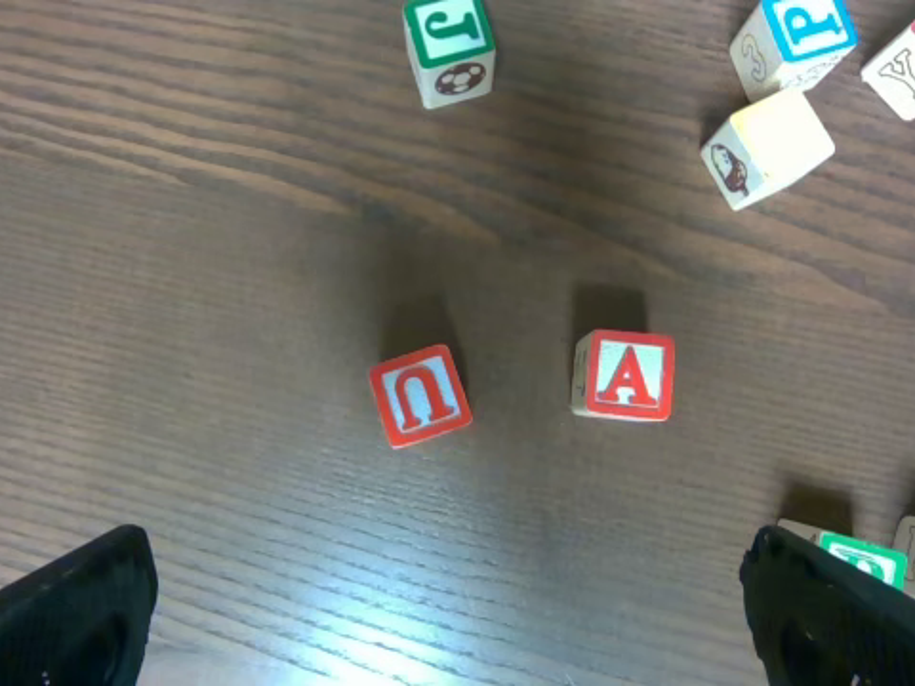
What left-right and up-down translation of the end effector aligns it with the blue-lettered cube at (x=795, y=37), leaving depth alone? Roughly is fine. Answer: right by 13 cm and up by 7 cm
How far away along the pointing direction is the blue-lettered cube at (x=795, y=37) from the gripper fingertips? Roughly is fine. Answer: 19 cm
